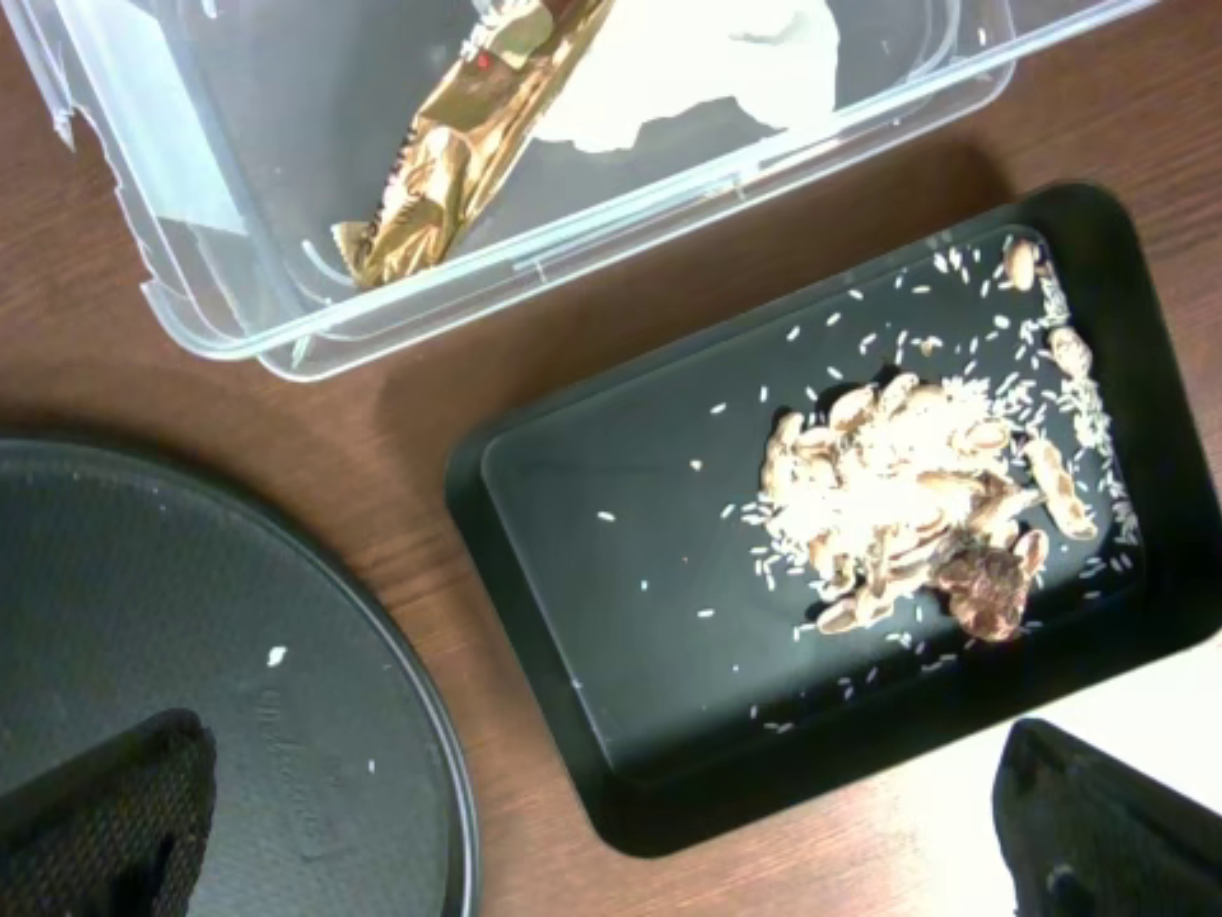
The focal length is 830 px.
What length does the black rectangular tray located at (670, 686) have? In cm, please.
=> 27.4 centimeters
